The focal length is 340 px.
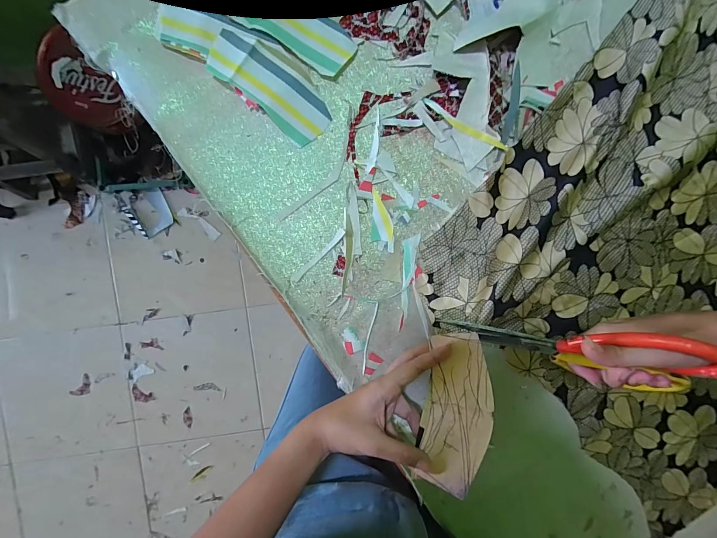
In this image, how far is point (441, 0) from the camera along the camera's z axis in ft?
1.149

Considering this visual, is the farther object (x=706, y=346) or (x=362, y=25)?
(x=362, y=25)

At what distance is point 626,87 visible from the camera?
35.0 cm

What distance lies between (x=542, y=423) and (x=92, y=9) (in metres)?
0.639

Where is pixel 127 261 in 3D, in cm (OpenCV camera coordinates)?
(-74.4, -2.5, 110.4)

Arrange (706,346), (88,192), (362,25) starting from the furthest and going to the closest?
(88,192), (362,25), (706,346)

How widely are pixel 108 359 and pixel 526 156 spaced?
1.298m

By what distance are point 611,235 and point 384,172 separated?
25.7cm

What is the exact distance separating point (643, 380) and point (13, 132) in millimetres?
1208

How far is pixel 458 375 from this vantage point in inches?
12.69

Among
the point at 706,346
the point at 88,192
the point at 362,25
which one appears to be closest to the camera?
the point at 706,346

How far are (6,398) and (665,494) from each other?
5.475 ft

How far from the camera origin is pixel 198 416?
1117 millimetres

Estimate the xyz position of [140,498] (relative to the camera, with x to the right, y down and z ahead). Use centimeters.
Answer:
(-71.3, 74.8, 111.8)

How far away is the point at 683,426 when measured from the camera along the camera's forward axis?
15.16 inches

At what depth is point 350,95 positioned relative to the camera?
0.362 meters

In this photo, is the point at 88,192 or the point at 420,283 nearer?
the point at 420,283

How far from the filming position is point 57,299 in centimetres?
110.1

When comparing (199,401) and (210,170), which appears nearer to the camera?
(210,170)

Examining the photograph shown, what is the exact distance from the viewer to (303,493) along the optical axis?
1.232 feet

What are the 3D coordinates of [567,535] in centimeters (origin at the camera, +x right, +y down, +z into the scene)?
(23.7, 30.2, 38.7)

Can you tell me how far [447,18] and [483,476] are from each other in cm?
50.2

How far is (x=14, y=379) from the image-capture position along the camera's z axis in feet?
3.644
